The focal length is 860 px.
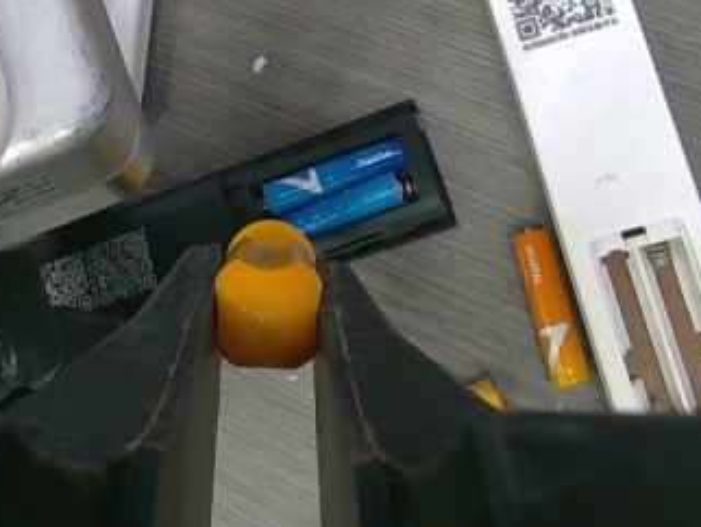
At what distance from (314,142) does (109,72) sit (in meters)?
0.15

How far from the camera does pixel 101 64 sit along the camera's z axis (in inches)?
3.96

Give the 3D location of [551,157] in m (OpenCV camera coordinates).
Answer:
(0.052, -0.028, 0.224)

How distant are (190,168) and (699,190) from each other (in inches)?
5.82

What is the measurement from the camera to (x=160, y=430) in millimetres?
82

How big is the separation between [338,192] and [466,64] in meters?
0.05

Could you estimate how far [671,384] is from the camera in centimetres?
22.4

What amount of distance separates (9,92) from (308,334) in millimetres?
55

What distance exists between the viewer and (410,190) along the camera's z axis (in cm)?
24.1

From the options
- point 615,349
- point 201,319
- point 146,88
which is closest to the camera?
point 201,319

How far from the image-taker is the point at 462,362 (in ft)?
0.82

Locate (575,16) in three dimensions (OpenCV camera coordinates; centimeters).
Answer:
(5.9, -6.5, 22.2)

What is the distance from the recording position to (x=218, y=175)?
25.3 centimetres

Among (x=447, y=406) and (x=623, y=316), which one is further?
(x=623, y=316)

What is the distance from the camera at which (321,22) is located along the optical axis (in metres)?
0.26

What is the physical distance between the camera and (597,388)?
24.2 centimetres

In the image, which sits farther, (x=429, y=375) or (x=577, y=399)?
(x=577, y=399)

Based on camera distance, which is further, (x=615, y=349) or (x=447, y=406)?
(x=615, y=349)

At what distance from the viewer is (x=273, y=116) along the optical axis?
0.853ft

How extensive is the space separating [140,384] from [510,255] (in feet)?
0.56

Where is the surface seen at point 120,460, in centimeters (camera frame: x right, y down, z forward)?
(-1.9, 1.6, 7.0)

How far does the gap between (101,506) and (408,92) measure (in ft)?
0.67

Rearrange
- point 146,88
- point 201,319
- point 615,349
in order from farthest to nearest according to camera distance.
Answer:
point 146,88 → point 615,349 → point 201,319
